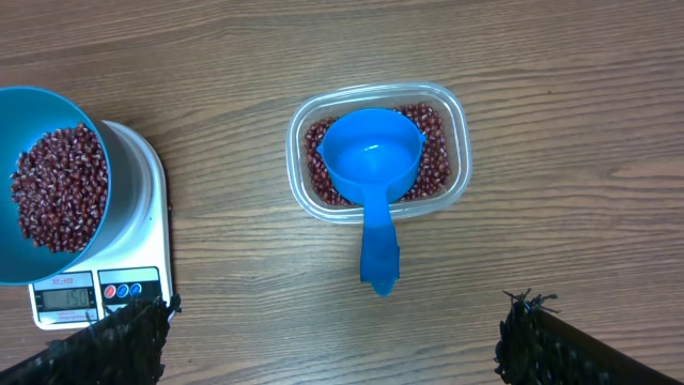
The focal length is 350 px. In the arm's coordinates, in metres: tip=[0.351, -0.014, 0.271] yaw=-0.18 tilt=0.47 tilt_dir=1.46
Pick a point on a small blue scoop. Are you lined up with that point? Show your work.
Small blue scoop: at (371, 144)
Where the gripper would land: (349, 233)
Gap right in the picture ≈ 0.021 m
Gap up in the picture ≈ 0.088 m
Picture right, in the arm's axes = (cos(yaw), sin(yaw)) = (cos(-0.18), sin(-0.18)) = (0.984, -0.179)
Picture up, in the arm's axes = (-sin(yaw), cos(yaw)) = (0.179, 0.984)
Move = gap right * picture right + gap up * picture up = 0.021 * (0.984, -0.179) + 0.088 * (0.179, 0.984) = (0.036, 0.083) m
New position = tip + move = (0.351, -0.014) + (0.036, 0.083) = (0.387, 0.069) m
Distance to move = sqrt(0.036^2 + 0.083^2) = 0.090 m
Lined up (within 0.02 m)? 0.090 >= 0.02, so no
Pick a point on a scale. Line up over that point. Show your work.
Scale: at (122, 276)
Where the gripper would land: (349, 233)
Gap right in the picture ≈ -0.241 m
Gap up in the picture ≈ -0.047 m
Picture right, in the arm's axes = (cos(yaw), sin(yaw)) = (cos(-0.18), sin(-0.18)) = (0.984, -0.179)
Picture up, in the arm's axes = (-sin(yaw), cos(yaw)) = (0.179, 0.984)
Move = gap right * picture right + gap up * picture up = -0.241 * (0.984, -0.179) + (-0.047) * (0.179, 0.984) = (-0.246, -0.003) m
New position = tip + move = (0.351, -0.014) + (-0.246, -0.003) = (0.105, -0.017) m
Distance to move = sqrt((-0.246)^2 + (-0.003)^2) = 0.246 m
Lined up before the move (within 0.02 m)? 0.246 >= 0.02, so no
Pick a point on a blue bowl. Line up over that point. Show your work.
Blue bowl: at (36, 111)
Where the gripper would land: (349, 233)
Gap right in the picture ≈ -0.298 m
Gap up in the picture ≈ 0.117 m
Picture right, in the arm's axes = (cos(yaw), sin(yaw)) = (cos(-0.18), sin(-0.18)) = (0.984, -0.179)
Picture up, in the arm's axes = (-sin(yaw), cos(yaw)) = (0.179, 0.984)
Move = gap right * picture right + gap up * picture up = -0.298 * (0.984, -0.179) + 0.117 * (0.179, 0.984) = (-0.272, 0.168) m
New position = tip + move = (0.351, -0.014) + (-0.272, 0.168) = (0.079, 0.154) m
Distance to move = sqrt((-0.272)^2 + 0.168^2) = 0.320 m
Lined up before the move (within 0.02 m)? 0.320 >= 0.02, so no
